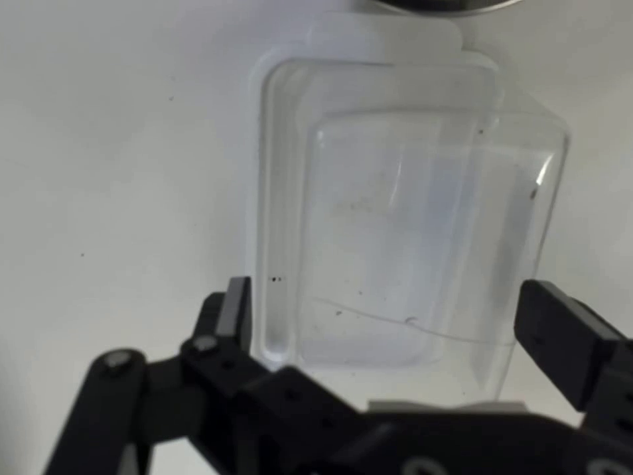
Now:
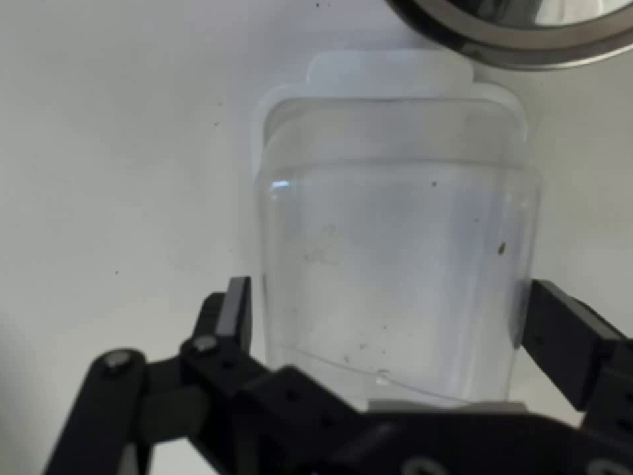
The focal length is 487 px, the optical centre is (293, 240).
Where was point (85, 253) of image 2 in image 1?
[52, 240]
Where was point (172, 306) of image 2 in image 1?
[143, 289]
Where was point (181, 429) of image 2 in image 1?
on the gripper
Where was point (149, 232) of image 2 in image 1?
[116, 215]
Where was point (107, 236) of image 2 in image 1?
[74, 221]
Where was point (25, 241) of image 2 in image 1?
out of view
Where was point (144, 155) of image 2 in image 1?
[107, 137]
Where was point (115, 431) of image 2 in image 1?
on the gripper
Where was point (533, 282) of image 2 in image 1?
on the gripper
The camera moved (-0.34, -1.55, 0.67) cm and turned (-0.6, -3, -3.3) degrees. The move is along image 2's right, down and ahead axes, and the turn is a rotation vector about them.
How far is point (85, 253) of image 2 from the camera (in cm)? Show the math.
In image 1: (52, 240)
Lens distortion: small
Corrected for the turn = (52, 240) rotated by (0.6, 3, 3.3) degrees = (83, 222)
Disparity in y = 222 - 253 = -31 px
Pixels from centre = 222 - 240 = -18 px
Depth = (focal length × move down - pixels from centre × move ahead) / disparity = (487 × (-1.55) - (-18) × 0.67) / (-31) = (-754.85 - (-12.06)) / (-31) = -742.79 / (-31) = 24.0 cm
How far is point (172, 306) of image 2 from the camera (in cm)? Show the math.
In image 1: (143, 289)
Lens distortion: small
Corrected for the turn = (143, 289) rotated by (0.6, 3, 3.3) degrees = (168, 275)
Disparity in y = 275 - 306 = -31 px
Pixels from centre = 275 - 240 = 35 px
Depth = (focal length × move down - pixels from centre × move ahead) / disparity = (487 × (-1.55) - 35 × 0.67) / (-31) = (-754.85 - 23.45) / (-31) = -778.3 / (-31) = 25.1 cm
